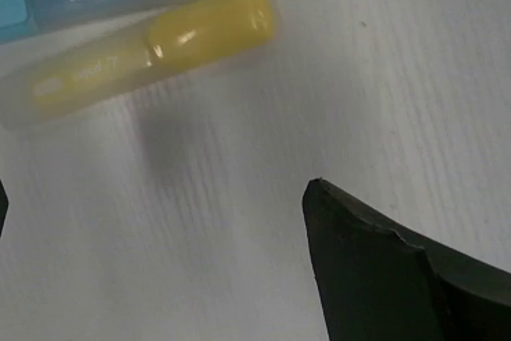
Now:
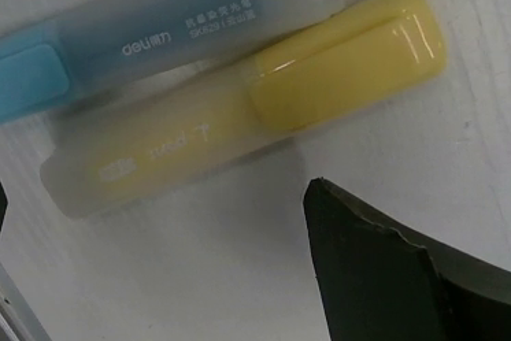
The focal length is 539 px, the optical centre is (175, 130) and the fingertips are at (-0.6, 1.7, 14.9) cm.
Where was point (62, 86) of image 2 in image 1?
[21, 17]
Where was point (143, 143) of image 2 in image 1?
[70, 67]
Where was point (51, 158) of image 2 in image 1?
out of view
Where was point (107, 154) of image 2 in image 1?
[42, 75]
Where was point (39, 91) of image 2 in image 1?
[4, 18]
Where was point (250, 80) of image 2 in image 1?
[151, 27]
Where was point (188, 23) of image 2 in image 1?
out of view
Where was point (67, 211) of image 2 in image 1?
[4, 123]
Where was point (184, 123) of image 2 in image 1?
[100, 54]
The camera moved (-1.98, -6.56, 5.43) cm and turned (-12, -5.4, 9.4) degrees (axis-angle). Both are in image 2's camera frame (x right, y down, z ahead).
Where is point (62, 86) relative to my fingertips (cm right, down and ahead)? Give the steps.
Match in image 1: (21, 17)
Lens distortion: small
Corrected for the turn = (21, 17) rotated by (12, 5.4, -9.4) degrees = (40, -79)
Disparity in y = -79 - 86 = -165 px
Pixels from centre = -79 - 130 = -209 px
Depth = (focal length × move down - pixels from centre × move ahead) / disparity = (539 × (-6.56) - (-209) × 5.43) / (-165) = (-3535.84 - (-1134.87)) / (-165) = -2400.97 / (-165) = 14.6 cm
Right of the camera = (x - centre x) × depth / focal length = (62 - 175) × 14.6 / 539 = -3.1 cm
Down from the camera = (y - centre y) × depth / focal length = (86 - 130) × 14.6 / 539 = -1.2 cm
Offset = (right, down, depth) - fingertips = (-3.1, -1.2, 14.6) - (-0.6, 1.7, 14.9) = (-2.5, -2.9, -0.3) cm
Would closing now pinch that exact spot? no
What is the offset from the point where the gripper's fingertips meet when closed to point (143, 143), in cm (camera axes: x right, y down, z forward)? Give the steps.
Match in image 1: (70, 67)
Lens distortion: small
Corrected for the turn = (70, 67) rotated by (12, 5.4, -9.4) degrees = (100, -35)
Disparity in y = -35 - 143 = -178 px
Pixels from centre = -35 - 130 = -165 px
Depth = (focal length × move down - pixels from centre × move ahead) / disparity = (539 × (-6.56) - (-165) × 5.43) / (-178) = (-3535.84 - (-895.95)) / (-178) = -2639.89 / (-178) = 14.8 cm
Right of the camera = (x - centre x) × depth / focal length = (143 - 175) × 14.8 / 539 = -0.9 cm
Down from the camera = (y - centre y) × depth / focal length = (143 - 130) × 14.8 / 539 = 0.4 cm
Offset = (right, down, depth) - fingertips = (-0.9, 0.4, 14.8) - (-0.6, 1.7, 14.9) = (-0.3, -1.3, -0.1) cm
Would closing now pinch that exact spot? maybe
